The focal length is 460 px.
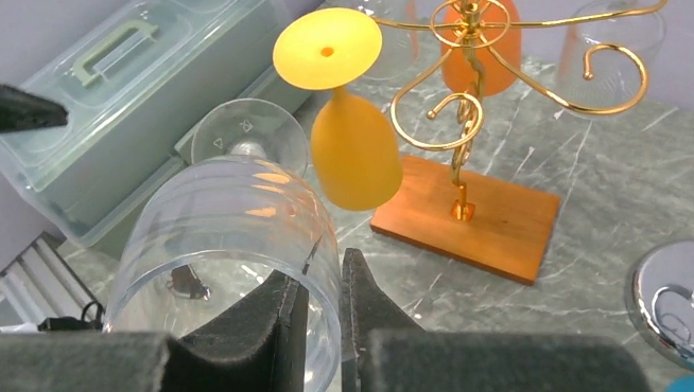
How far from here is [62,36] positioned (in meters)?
0.62

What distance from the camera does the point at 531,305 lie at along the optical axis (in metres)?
0.53

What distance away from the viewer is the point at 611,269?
1.762ft

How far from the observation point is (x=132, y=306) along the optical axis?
0.12 metres

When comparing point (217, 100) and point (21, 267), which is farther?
point (21, 267)

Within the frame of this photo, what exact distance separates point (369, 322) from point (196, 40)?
576mm

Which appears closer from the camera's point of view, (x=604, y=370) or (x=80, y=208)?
(x=604, y=370)

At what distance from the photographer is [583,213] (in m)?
0.58

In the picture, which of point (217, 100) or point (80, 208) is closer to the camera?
point (80, 208)

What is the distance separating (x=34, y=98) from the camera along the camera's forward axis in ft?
0.59

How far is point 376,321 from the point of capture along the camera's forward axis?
8.6 cm

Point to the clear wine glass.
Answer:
(226, 232)

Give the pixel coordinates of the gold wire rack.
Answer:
(467,25)

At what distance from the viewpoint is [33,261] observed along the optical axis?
71.2 centimetres

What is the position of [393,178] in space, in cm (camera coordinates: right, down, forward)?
(4.2, -1.6, 41.9)

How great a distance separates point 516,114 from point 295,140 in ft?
1.62

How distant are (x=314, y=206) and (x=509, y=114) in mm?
599

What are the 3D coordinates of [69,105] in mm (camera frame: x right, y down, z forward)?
(-337, -110, 553)

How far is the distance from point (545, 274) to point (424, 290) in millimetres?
145
